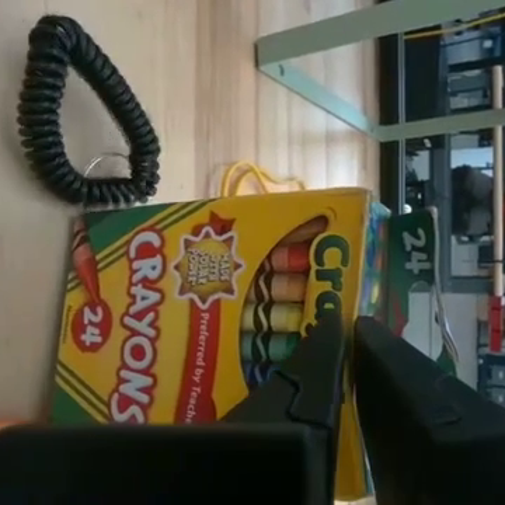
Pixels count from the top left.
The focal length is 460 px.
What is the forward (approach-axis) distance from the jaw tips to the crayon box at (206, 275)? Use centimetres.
1.6 centimetres
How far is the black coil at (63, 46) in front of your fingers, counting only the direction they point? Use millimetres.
46 millimetres
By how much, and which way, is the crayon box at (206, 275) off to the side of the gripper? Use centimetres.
left: 3.8 centimetres
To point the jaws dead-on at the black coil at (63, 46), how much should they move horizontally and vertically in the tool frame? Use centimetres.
left: 8.1 centimetres / up: 6.6 centimetres
